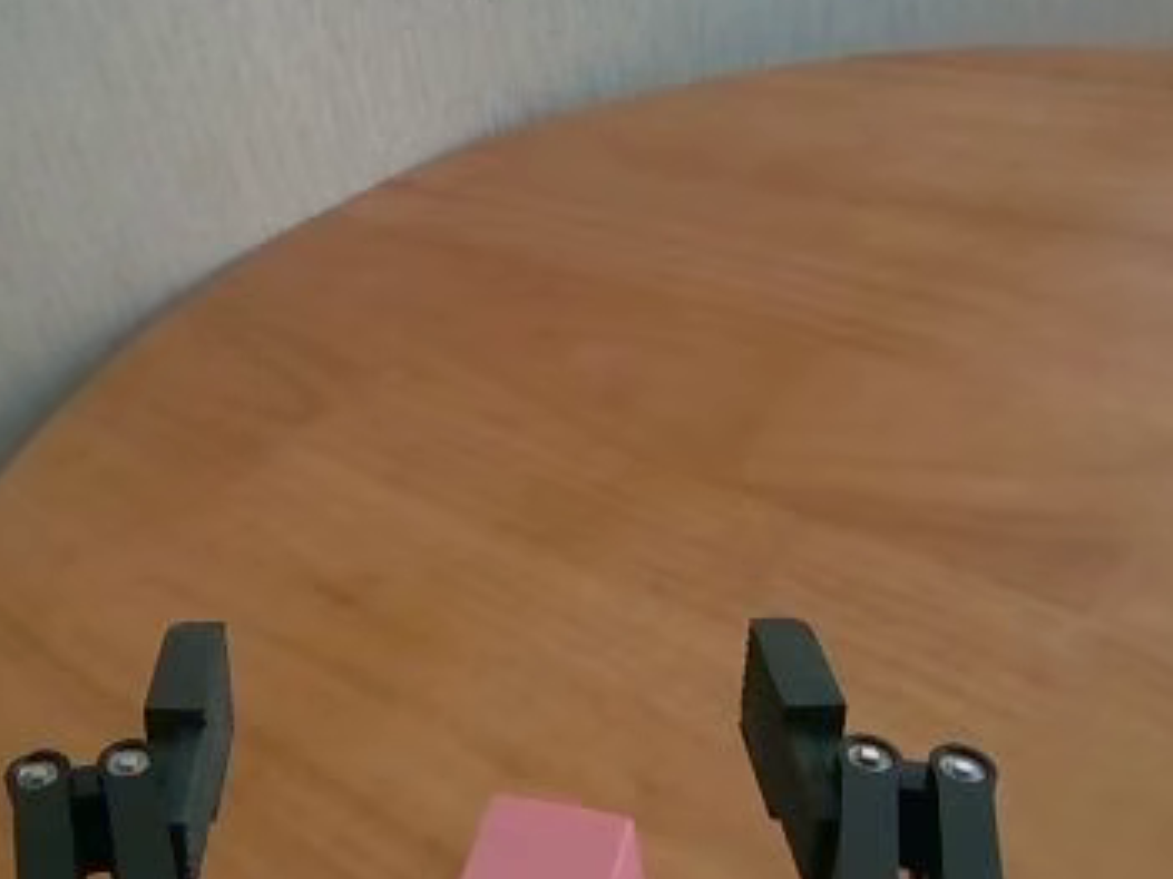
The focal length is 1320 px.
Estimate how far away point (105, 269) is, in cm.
53.4
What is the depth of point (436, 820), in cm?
30.6
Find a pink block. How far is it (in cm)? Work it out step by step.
Pixel: (536, 850)
Edges: (472, 847), (639, 847)
Apparent size = 639 - 472 = 167 px
Actual size: about 3.3 cm
Depth = focal length * actual size / apparent size = 1320 * 3.3 / 167 = 26.1 cm
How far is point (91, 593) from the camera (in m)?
0.40
